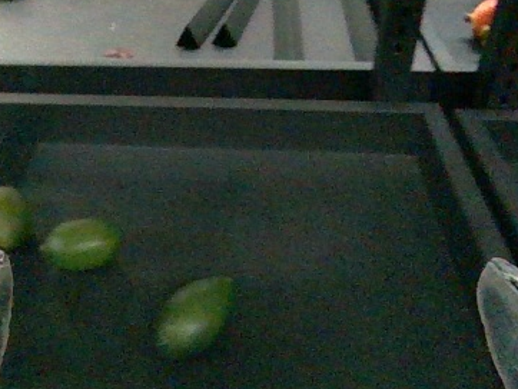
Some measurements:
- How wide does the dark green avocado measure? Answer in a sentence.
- It measures about 58 millimetres.
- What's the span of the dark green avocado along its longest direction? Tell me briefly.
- 86 millimetres, roughly.
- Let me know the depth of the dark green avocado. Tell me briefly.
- Estimated at 548 millimetres.
